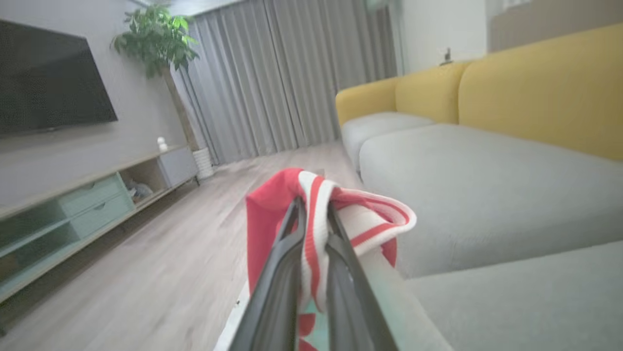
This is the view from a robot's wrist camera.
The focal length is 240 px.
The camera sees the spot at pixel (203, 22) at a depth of 321 centimetres.
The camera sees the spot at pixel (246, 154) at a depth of 380 centimetres.
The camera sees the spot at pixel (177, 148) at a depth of 248 centimetres.
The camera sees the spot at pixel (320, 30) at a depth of 319 centimetres.
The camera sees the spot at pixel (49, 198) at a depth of 130 centimetres.
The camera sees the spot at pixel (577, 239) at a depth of 43 centimetres.
